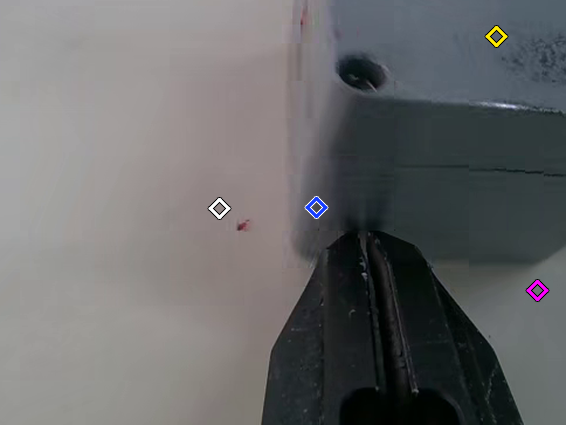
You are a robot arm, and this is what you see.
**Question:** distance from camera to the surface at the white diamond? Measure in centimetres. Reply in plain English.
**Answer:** Looks like 11.9 cm.

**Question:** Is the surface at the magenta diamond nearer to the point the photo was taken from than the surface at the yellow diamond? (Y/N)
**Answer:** N

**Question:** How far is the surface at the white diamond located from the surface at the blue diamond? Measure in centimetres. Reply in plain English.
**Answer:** Straight line: 3.7 cm.

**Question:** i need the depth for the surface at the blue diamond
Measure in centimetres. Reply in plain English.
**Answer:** Its depth is about 8.9 cm.

